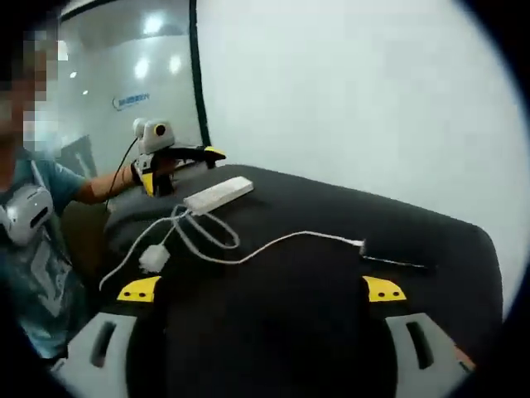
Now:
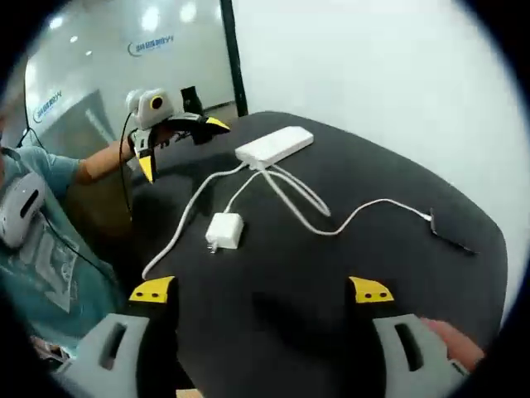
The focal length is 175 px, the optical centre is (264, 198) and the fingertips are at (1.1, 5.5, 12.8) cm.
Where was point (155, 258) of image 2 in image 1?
[107, 274]
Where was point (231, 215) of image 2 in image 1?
[160, 247]
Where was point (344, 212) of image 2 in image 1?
[256, 245]
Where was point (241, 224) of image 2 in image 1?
[167, 254]
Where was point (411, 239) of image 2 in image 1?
[329, 264]
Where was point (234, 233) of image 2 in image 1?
[160, 261]
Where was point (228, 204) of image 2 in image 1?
[163, 240]
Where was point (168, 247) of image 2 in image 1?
[118, 268]
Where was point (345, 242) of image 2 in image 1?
[247, 270]
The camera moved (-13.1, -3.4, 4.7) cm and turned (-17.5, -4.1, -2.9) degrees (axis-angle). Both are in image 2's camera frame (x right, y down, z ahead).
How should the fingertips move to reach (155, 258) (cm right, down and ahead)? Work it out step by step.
In image 1: (107, 274)
Lens distortion: too large to triangulate
Depth by eye: about 23.2 cm
Right of the camera: about -17.7 cm
Down from the camera: about 9.7 cm
Offset = (right, down, depth) - fingertips = (-17.7, 9.7, 23.2) - (1.1, 5.5, 12.8) = (-18.8, 4.2, 10.4) cm
Between the fingers? no
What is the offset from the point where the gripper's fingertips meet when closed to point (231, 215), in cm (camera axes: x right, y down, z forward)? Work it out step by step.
In image 1: (160, 247)
Lens distortion: too large to triangulate
Depth by eye: about 25.9 cm
Right of the camera = (x - centre x) * depth / focal length = (231 - 264) * 25.9 / 175 = -4.9 cm
Down from the camera = (y - centre y) * depth / focal length = (215 - 198) * 25.9 / 175 = 2.5 cm
Offset = (right, down, depth) - fingertips = (-4.9, 2.5, 25.9) - (1.1, 5.5, 12.8) = (-6.0, -3.0, 13.1) cm
Between the fingers? no
